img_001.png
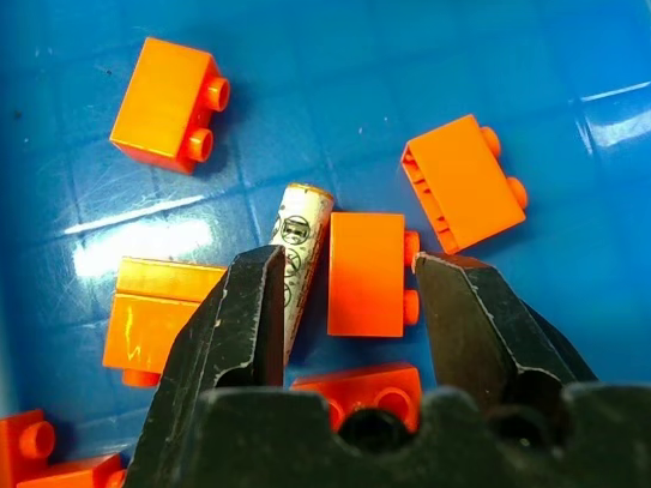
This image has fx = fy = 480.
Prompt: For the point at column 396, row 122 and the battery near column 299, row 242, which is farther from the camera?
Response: point at column 396, row 122

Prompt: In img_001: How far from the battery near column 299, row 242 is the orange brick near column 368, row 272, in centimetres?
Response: 1.8

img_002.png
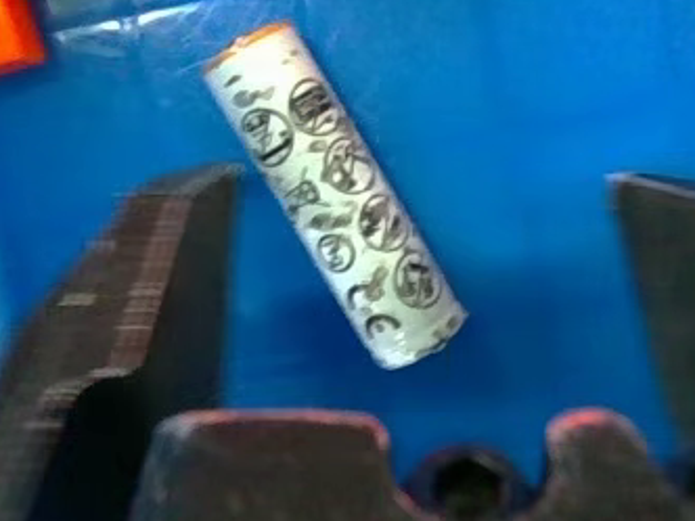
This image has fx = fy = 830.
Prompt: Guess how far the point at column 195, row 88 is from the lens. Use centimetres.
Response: 11.9

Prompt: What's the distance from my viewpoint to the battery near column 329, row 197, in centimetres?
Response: 11.3

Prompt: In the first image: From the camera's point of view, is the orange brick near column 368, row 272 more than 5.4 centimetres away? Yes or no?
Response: Yes.

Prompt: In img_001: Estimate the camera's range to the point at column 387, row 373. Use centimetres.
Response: 11.1

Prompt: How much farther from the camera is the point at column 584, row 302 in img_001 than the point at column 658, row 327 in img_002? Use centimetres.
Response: 2.0

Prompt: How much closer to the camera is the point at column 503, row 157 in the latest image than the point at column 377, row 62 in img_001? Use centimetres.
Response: 2.1

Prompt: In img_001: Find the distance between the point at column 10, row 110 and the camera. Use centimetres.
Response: 13.7

